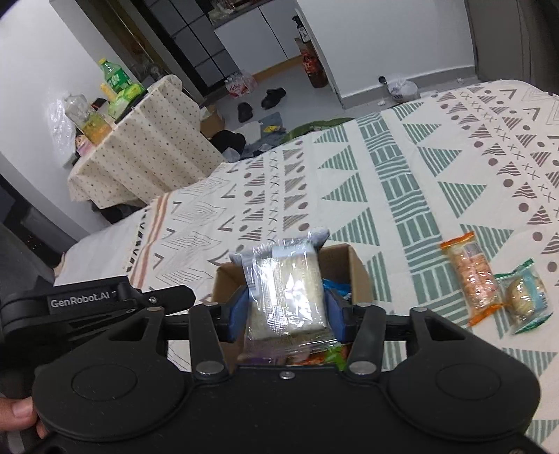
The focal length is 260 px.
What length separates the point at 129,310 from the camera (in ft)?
0.36

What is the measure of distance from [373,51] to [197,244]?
1.31m

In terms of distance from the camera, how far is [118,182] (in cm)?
74.6

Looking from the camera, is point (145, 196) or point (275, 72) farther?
point (275, 72)

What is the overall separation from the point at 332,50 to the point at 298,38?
81.5cm

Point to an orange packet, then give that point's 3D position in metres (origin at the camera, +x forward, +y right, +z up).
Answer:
(471,275), at (0.226, 0.199, -0.050)

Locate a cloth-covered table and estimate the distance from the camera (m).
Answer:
[140, 157], 0.710 m

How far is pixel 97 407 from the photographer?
0.03 m

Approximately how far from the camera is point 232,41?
1980 mm

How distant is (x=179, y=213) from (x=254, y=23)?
87.71 inches

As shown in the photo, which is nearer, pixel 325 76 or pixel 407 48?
pixel 407 48

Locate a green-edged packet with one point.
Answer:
(525, 297)

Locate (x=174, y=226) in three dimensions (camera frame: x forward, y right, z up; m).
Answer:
(0.601, -0.275, 0.008)

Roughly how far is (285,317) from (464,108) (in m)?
0.51

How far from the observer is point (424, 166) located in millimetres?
364

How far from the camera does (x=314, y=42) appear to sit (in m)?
1.15

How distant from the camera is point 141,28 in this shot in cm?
200.5

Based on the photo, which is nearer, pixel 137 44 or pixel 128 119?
pixel 128 119

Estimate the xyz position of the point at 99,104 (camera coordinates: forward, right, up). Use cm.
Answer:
(110.8, -110.1, 73.7)

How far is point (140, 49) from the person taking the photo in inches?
84.90
